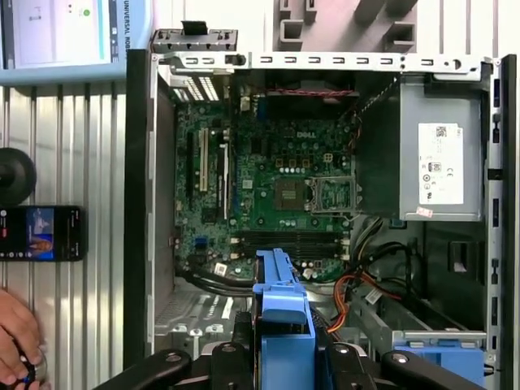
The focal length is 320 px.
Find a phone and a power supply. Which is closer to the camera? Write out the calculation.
Phone: at (41, 234), depth ≈ 45.3 cm
Power supply: at (442, 162), depth ≈ 30.6 cm
Depths: 30.6 < 45.3
Answer: power supply
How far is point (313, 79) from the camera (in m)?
0.30
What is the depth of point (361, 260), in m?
0.43
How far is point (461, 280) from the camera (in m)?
0.36
